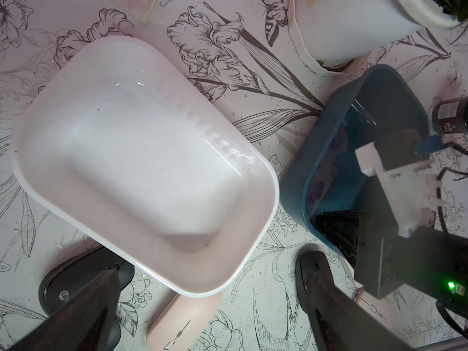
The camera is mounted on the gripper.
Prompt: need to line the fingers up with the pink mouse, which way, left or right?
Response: left

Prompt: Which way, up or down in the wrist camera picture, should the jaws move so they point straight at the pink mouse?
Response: down

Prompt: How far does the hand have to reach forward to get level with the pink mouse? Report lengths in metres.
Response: 0.079 m

